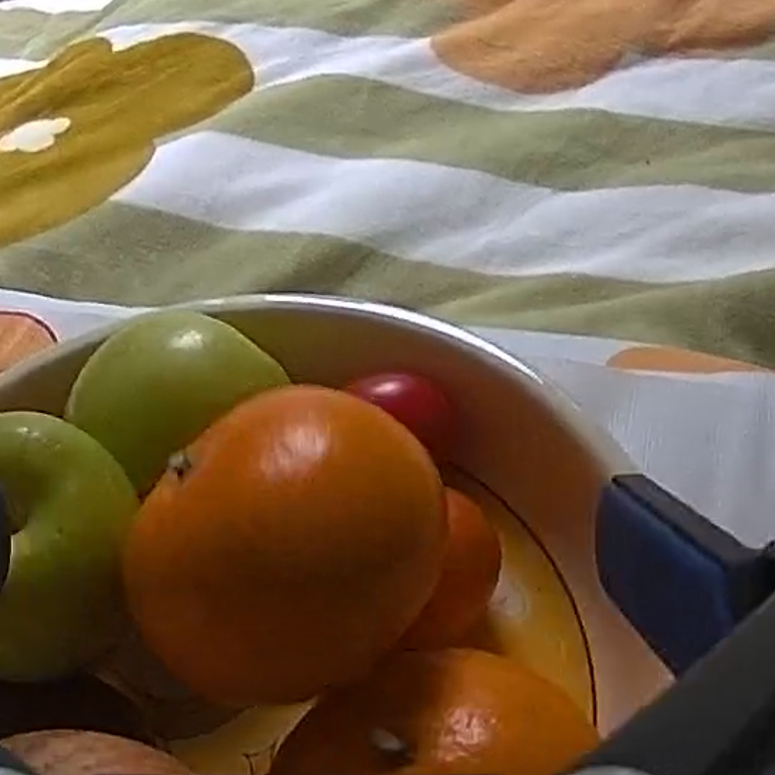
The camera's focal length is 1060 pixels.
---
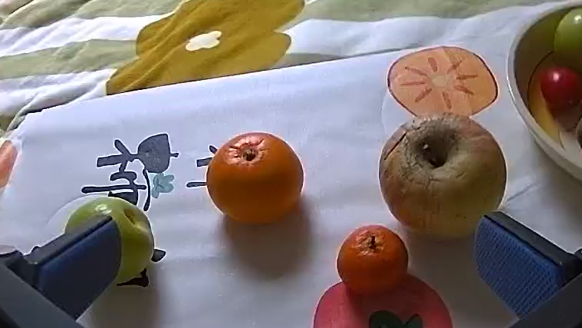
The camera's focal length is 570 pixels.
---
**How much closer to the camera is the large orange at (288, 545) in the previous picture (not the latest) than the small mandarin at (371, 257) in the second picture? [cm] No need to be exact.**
13 cm.

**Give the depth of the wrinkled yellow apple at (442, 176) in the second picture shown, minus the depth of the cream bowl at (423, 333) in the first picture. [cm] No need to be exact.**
5 cm.

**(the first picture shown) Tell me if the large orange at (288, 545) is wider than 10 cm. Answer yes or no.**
No.

